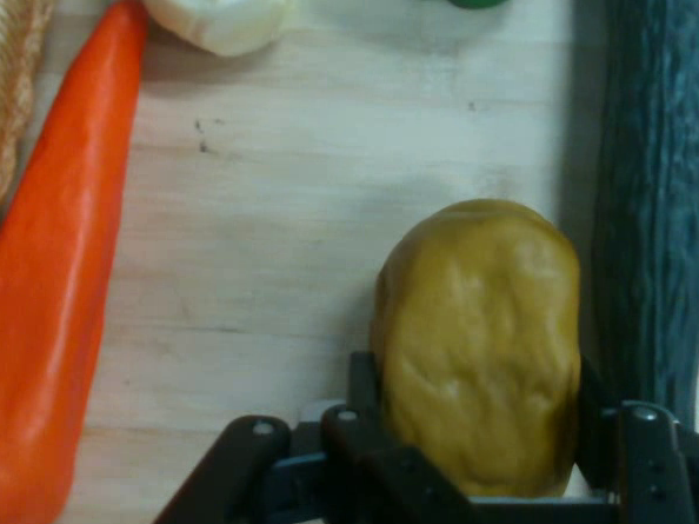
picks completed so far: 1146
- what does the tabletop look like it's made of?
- It looks like light-coloured wood.
- How far is the orange-red carrot at (59, 293) from where the picture was taken? Reply in plain English.
- Roughly 20.3 cm from the viewpoint.
- For my depth test, please say which of the yellow-brown potato at (479, 342) and the point at (328, 203) is the farther object. Reply in plain English.
- That would be the point at (328, 203).
- Guess how far the dark green cucumber at (658, 199) is from the lens. Reply in plain English.
- About 21.7 cm from the camera.
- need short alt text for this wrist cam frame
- Gripper at a potato-like item among other produce
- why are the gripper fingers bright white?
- They aren't white, the gripper fingers are black.
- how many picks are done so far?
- 1146 picks have been completed so far.
